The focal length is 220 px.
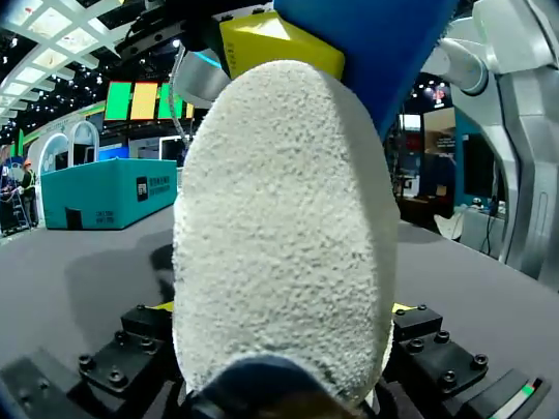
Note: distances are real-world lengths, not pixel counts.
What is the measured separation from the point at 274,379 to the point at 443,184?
4.110 m

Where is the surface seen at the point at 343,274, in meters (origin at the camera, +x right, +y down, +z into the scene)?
(0.014, 0.014, 0.044)

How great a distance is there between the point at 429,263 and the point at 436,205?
11.637 feet

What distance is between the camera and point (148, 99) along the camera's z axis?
4.273 m

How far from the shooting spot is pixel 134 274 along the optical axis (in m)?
0.195

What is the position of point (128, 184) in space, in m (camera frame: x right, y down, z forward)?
(-0.316, -0.055, 0.378)

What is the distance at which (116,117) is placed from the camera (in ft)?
13.442

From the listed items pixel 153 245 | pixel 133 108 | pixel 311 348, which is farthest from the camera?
pixel 133 108

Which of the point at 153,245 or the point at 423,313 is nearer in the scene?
the point at 423,313

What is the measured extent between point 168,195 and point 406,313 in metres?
0.671

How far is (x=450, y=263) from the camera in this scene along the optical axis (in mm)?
218

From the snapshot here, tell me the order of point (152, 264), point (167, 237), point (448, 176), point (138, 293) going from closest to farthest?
point (138, 293) → point (152, 264) → point (167, 237) → point (448, 176)

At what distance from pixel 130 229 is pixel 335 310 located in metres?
0.448

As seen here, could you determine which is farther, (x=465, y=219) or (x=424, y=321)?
(x=465, y=219)

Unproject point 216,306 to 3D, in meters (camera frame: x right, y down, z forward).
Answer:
(-0.014, 0.022, 0.045)

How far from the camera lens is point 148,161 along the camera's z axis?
46.8 centimetres

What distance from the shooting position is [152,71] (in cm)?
409.8

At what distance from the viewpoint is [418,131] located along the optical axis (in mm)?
3493

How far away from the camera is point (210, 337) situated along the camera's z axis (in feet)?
0.145

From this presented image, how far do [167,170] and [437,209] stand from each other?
145.14 inches

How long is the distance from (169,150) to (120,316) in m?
5.232

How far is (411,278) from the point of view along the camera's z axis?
0.629 ft
